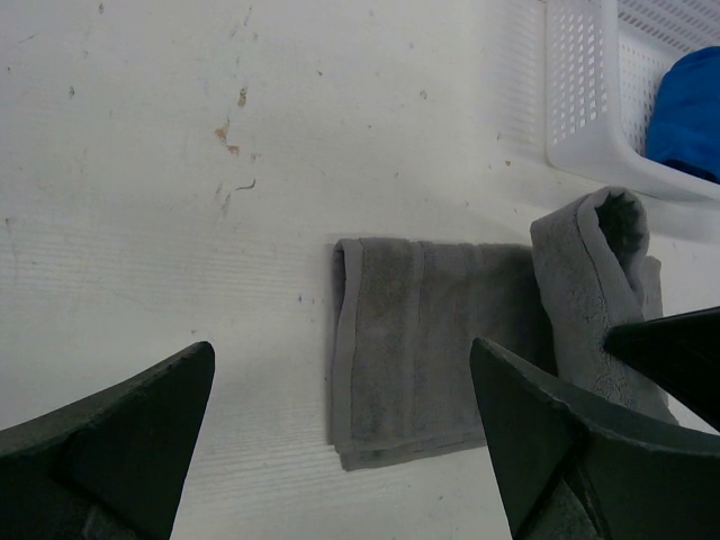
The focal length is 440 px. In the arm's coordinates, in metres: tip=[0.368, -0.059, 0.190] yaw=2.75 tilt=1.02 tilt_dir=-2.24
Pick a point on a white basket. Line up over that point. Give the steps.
White basket: at (611, 47)
Spot straight below the gripper: (250, 335)
Error right in the image: about 0.261 m
Error up in the image: about 0.230 m
Image right, in the arm's axes = (cos(yaw), sin(yaw)) = (cos(2.75), sin(2.75)) = (-0.924, 0.382)
Image up, in the arm's axes = (-sin(yaw), cos(yaw)) = (-0.382, -0.924)
Move = error right * image right + error up * image up = 0.261 * (-0.924, 0.382) + 0.230 * (-0.382, -0.924) = (-0.329, -0.113) m
New position = tip + move = (0.368, -0.059) + (-0.329, -0.113) = (0.039, -0.172) m
Distance to move = sqrt((-0.329)^2 + (-0.113)^2) = 0.348 m
Lined up before moving (within 0.02 m)? 0.348 >= 0.02, so no
